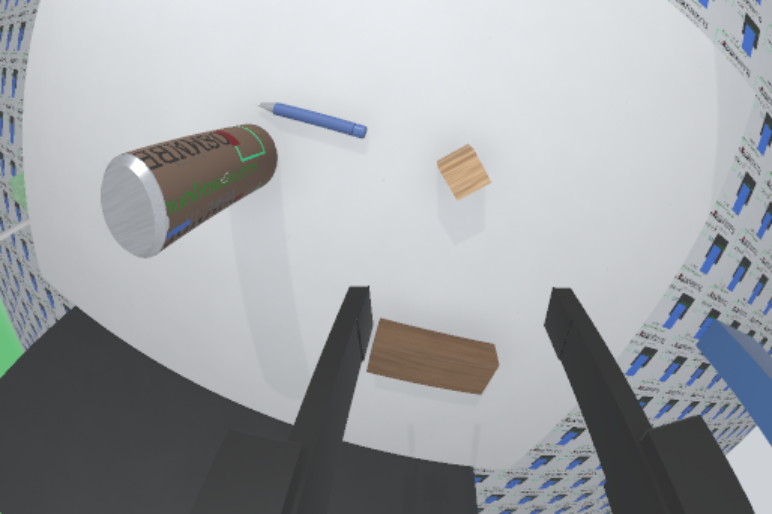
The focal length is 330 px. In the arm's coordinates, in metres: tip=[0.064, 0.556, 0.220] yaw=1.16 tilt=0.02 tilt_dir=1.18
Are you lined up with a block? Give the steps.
Block: pixel (463, 172)
Going straight down, the gripper lands at: (444, 194)
Error right in the image ≈ 0.011 m
Error up in the image ≈ 0.022 m
Image right, in the arm's axes = (cos(yaw), sin(yaw)) = (cos(1.16), sin(1.16)) = (0.399, 0.917)
Image up, in the arm's axes = (-sin(yaw), cos(yaw)) = (-0.917, 0.399)
Move = error right × image right + error up × image up = 0.011 × (0.399, 0.917) + 0.022 × (-0.917, 0.399) = (-0.016, 0.019) m
Goal = tip + move = (0.064, 0.556) + (-0.016, 0.019) = (0.048, 0.575) m
Distance to move = √((-0.016)² + 0.019²) = 0.025 m
Lined up (within 0.02 m)? 0.025 ≥ 0.02, so no
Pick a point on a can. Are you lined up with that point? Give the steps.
Can: pixel (182, 184)
Going straight down, the gripper lands at: (444, 194)
Error right in the image ≈ -0.128 m
Error up in the image ≈ 0.040 m
Image right, in the arm's axes = (cos(yaw), sin(yaw)) = (cos(1.16), sin(1.16)) = (0.399, 0.917)
Image up, in the arm's axes = (-sin(yaw), cos(yaw)) = (-0.917, 0.399)
Move = error right × image right + error up × image up = -0.128 × (0.399, 0.917) + 0.040 × (-0.917, 0.399) = (-0.088, -0.101) m
Goal = tip + move = (0.064, 0.556) + (-0.088, -0.101) = (-0.024, 0.455) m
Distance to move = √((-0.088)² + (-0.101)²) = 0.134 m
Lined up (within 0.02 m)? 0.134 ≥ 0.02, so no
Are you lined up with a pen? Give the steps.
Pen: pixel (316, 119)
Going straight down, the gripper lands at: (444, 194)
Error right in the image ≈ -0.091 m
Error up in the image ≈ 0.059 m
Image right, in the arm's axes = (cos(yaw), sin(yaw)) = (cos(1.16), sin(1.16)) = (0.399, 0.917)
Image up, in the arm's axes = (-sin(yaw), cos(yaw)) = (-0.917, 0.399)
Move = error right × image right + error up × image up = -0.091 × (0.399, 0.917) + 0.059 × (-0.917, 0.399) = (-0.090, -0.060) m
Goal = tip + move = (0.064, 0.556) + (-0.090, -0.060) = (-0.026, 0.496) m
Distance to move = √((-0.090)² + (-0.060)²) = 0.108 m
Lined up (within 0.02 m)? 0.108 ≥ 0.02, so no
